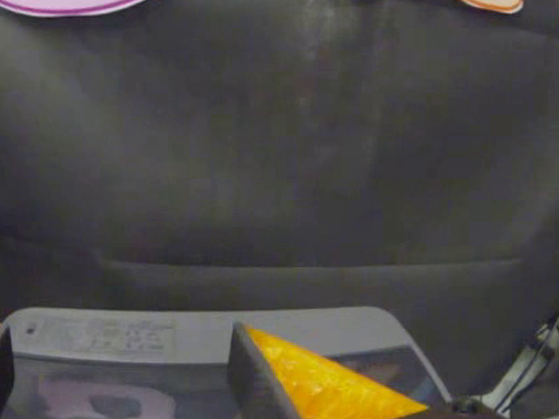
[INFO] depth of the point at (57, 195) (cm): 45.5
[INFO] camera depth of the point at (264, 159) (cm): 47.3
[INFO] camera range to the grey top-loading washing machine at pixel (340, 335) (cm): 38.4
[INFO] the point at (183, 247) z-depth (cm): 50.9
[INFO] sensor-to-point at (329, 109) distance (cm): 46.0
